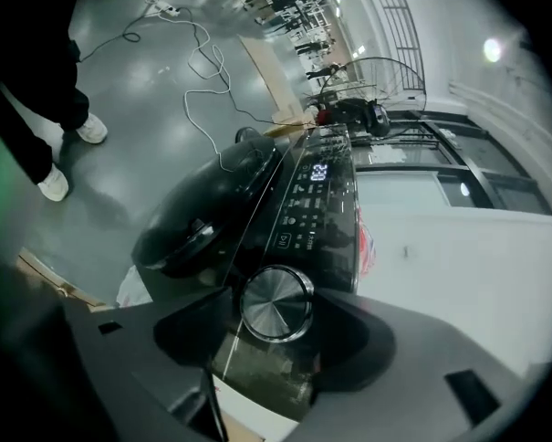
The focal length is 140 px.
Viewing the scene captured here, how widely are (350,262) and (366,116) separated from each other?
103.6 cm

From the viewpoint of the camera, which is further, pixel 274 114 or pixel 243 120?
pixel 274 114

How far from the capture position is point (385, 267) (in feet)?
2.175

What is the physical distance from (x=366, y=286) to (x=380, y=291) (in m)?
0.087

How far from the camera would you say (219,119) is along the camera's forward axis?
2.892 feet

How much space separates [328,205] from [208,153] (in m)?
0.979

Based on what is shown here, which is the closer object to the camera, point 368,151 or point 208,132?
point 208,132

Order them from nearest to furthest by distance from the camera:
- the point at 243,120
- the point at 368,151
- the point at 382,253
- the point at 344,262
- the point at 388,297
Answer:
the point at 344,262
the point at 388,297
the point at 382,253
the point at 243,120
the point at 368,151

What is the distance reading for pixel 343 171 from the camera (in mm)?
191

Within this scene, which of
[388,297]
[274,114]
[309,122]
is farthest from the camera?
[274,114]

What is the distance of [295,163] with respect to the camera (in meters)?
0.240

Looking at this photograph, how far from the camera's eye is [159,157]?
23.20 inches

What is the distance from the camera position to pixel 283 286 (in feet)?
0.320

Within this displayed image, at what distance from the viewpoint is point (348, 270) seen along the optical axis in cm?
11.0

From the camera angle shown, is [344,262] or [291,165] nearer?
[344,262]

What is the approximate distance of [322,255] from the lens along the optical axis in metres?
0.125

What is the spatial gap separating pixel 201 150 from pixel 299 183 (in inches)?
35.74

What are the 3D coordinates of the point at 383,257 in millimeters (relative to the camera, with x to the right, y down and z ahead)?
(655, 223, 698)

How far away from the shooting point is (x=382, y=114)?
59.5cm

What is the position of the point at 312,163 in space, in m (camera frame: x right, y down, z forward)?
(0.063, -0.099, 0.224)

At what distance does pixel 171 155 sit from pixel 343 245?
0.951 m

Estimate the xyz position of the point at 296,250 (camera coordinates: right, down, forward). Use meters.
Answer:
(0.020, 0.030, 0.136)

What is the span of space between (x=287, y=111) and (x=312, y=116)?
705 millimetres
